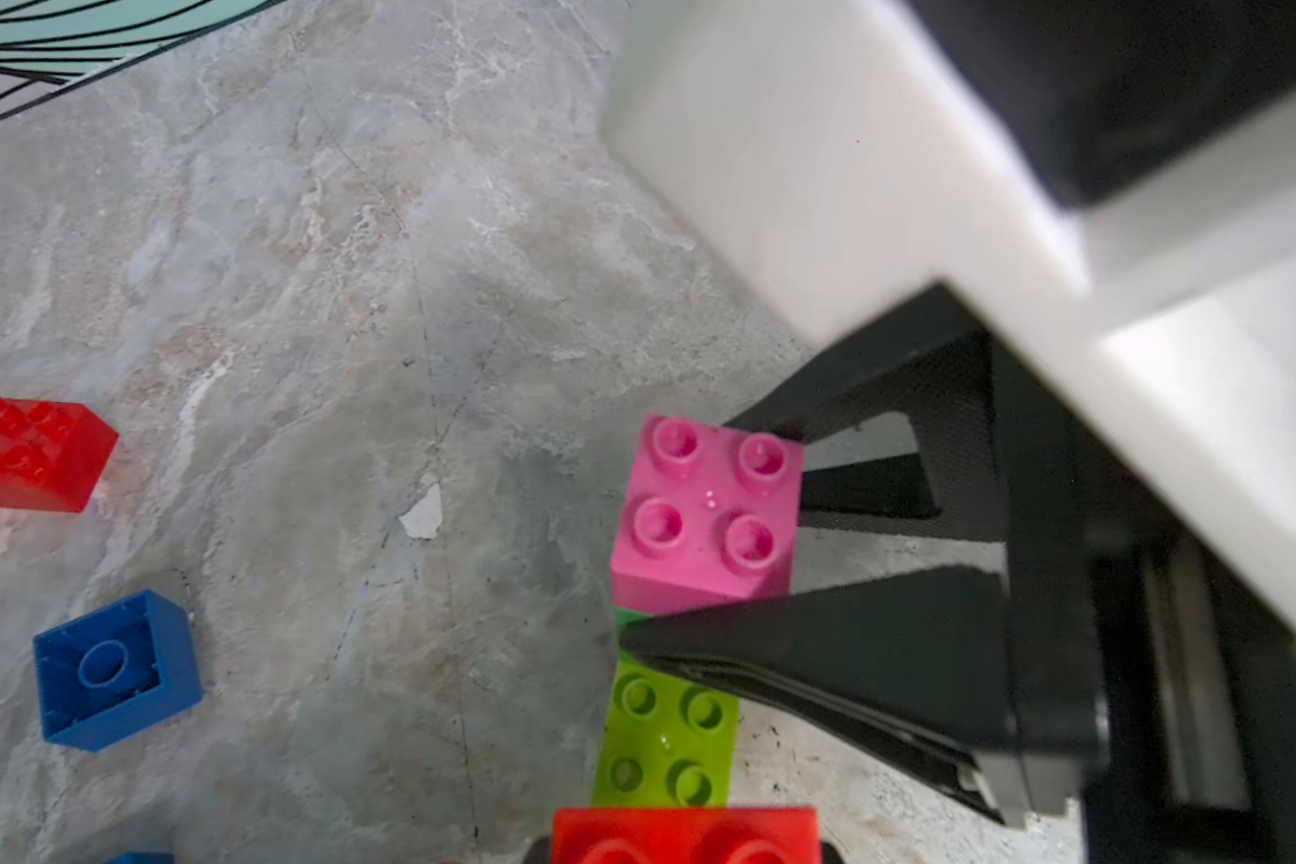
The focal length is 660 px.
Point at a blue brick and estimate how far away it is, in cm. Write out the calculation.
Location: (115, 667)
Endpoints: (89, 614), (138, 731)
Span in the image = sqrt((138 - 89)**2 + (731 - 614)**2) = 127 px
True span ~ 3.7 cm
Depth = focal length * true span / span in the image = 660 * 3.7 / 127 = 19.2 cm
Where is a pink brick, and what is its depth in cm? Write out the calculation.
Location: (711, 504)
Endpoints: (694, 608), (724, 428)
Span in the image = sqrt((724 - 694)**2 + (608 - 428)**2) = 182 px
True span ~ 3.3 cm
Depth = focal length * true span / span in the image = 660 * 3.3 / 182 = 12.0 cm
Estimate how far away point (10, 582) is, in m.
0.225
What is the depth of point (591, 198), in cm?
31.8
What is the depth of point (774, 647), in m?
0.108
